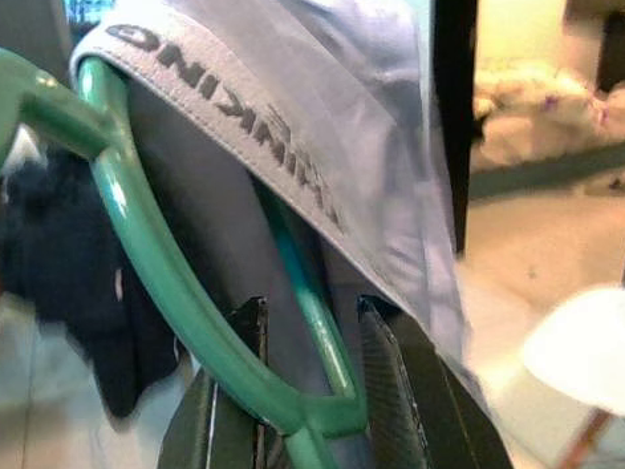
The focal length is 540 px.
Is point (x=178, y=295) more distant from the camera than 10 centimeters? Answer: No
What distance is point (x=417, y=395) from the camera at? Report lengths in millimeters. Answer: About 78 millimeters
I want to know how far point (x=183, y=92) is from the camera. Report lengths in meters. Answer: About 0.098 meters
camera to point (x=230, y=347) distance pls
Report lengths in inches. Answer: About 3.0 inches
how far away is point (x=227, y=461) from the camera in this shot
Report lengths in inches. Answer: About 2.7 inches
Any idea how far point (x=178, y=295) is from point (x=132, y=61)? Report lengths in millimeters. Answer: About 45 millimeters
